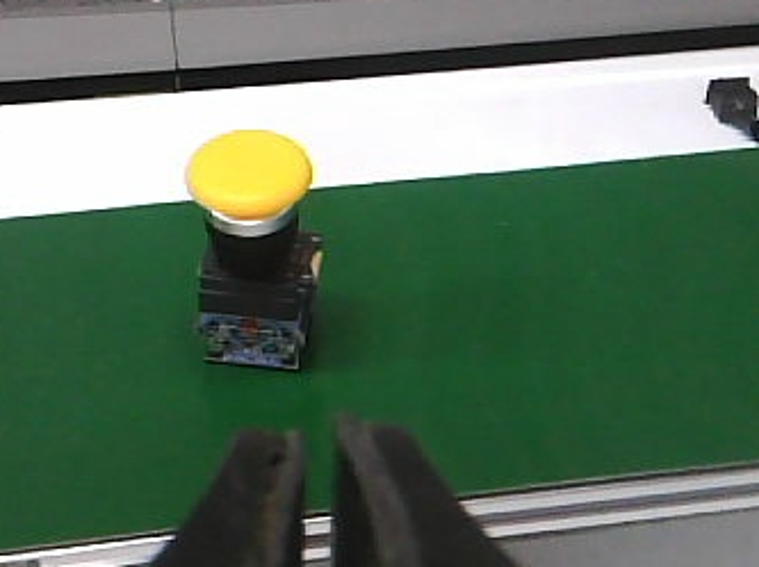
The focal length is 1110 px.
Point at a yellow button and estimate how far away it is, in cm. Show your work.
Location: (249, 174)
Endpoints: (188, 175), (311, 175)
Apparent size = 311 - 188 = 123 px
Actual size ≈ 3.5 cm
Distance = focal length × actual size / apparent size = 1110 × 3.5 / 123 = 31.6 cm
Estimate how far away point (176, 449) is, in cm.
34.7
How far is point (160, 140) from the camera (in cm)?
57.9
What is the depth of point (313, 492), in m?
0.347
